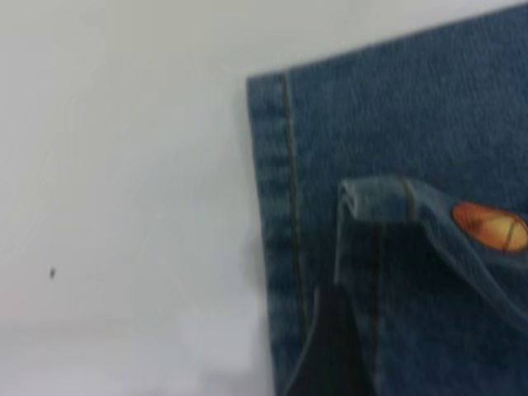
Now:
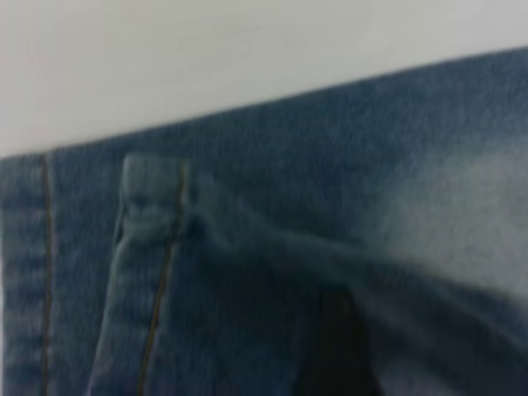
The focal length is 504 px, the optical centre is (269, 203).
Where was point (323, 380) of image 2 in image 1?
on the gripper
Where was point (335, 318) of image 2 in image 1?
on the gripper
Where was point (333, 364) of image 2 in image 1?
on the gripper
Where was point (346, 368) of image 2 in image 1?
on the gripper
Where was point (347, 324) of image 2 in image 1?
on the gripper
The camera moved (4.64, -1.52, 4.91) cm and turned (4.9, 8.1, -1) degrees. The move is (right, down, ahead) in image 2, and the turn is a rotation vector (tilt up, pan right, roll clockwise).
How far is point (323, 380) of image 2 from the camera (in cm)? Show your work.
In image 1: it moves with the camera, so can't triangulate
Estimated depth ≈ 8.5 cm
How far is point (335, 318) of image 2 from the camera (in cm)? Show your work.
In image 1: it moves with the camera, so can't triangulate
Estimated depth ≈ 10.6 cm
